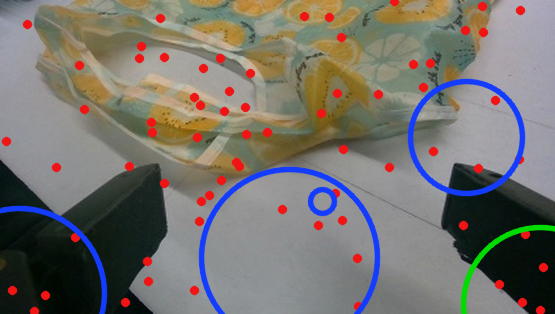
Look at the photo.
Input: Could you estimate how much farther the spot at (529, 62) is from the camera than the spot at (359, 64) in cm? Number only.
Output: 2.7
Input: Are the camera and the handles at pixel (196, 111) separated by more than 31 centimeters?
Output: no
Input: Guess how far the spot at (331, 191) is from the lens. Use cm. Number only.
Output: 16.1
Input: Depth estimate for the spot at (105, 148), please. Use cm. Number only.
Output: 19.6
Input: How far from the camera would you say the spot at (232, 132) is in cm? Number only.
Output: 16.6
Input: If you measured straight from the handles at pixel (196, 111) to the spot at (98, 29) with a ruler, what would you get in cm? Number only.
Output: 14.4
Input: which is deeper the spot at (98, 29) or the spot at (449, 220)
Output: spot at (98, 29)
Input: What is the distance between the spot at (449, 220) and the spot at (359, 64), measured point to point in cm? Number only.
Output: 11.5
